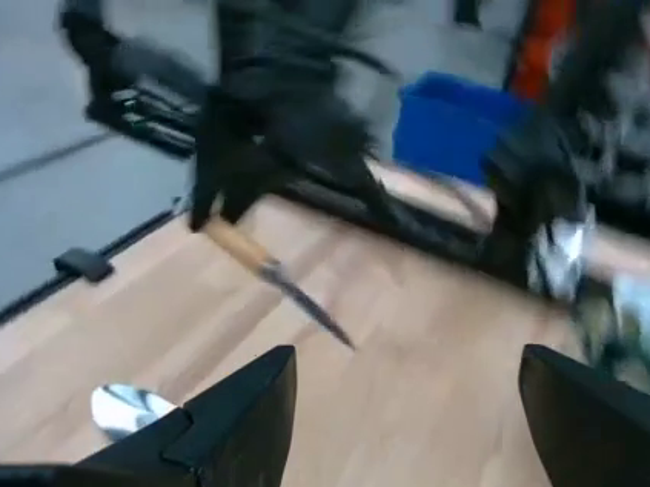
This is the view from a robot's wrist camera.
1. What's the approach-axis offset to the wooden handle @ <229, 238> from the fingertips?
About 241 millimeters, forward only.
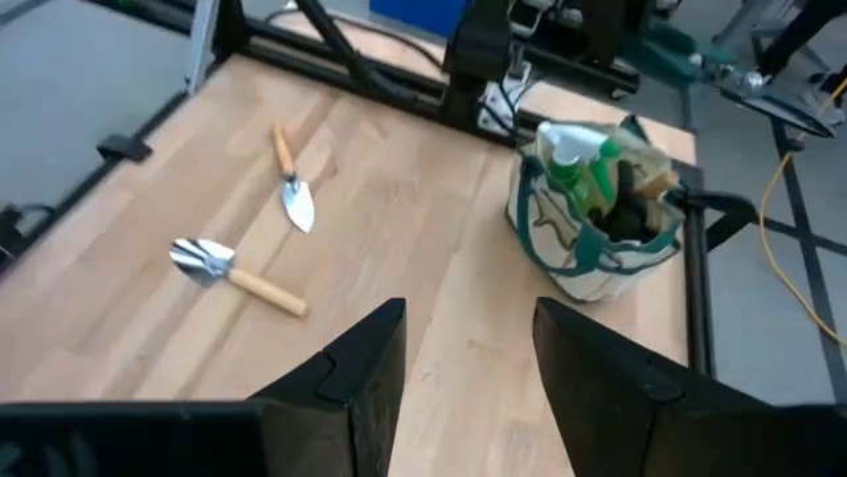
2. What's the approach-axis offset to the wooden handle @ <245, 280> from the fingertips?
About 316 millimeters, forward only.
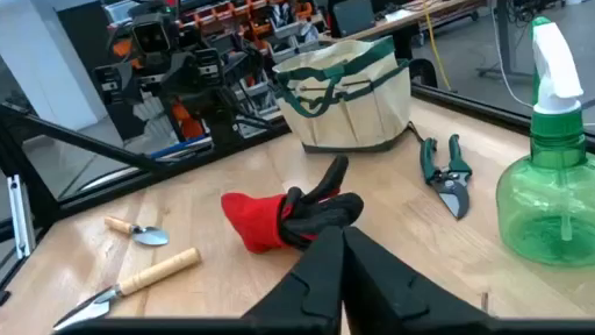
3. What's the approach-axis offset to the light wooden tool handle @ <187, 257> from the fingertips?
About 276 millimeters, forward only.
